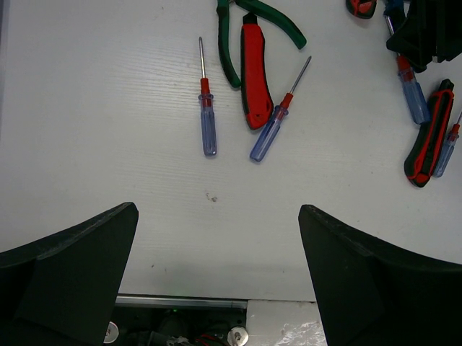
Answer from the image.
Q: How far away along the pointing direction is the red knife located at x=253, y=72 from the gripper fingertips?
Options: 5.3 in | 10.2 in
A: 10.2 in
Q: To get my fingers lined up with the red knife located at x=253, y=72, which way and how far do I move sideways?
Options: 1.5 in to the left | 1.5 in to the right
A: 1.5 in to the right
